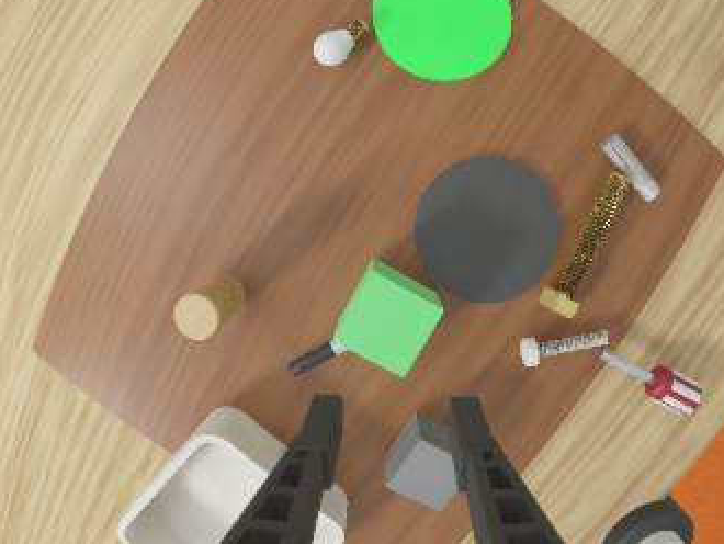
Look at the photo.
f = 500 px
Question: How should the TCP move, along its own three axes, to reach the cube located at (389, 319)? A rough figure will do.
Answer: 0 cm to the left, 0 cm up, 11 cm forward

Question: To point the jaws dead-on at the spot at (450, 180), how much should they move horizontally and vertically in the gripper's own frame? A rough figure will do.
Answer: 3 cm to the right, 8 cm up

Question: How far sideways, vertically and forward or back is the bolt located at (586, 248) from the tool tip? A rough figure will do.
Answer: 12 cm to the right, 3 cm up, 15 cm forward

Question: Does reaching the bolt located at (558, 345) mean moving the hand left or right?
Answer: Right

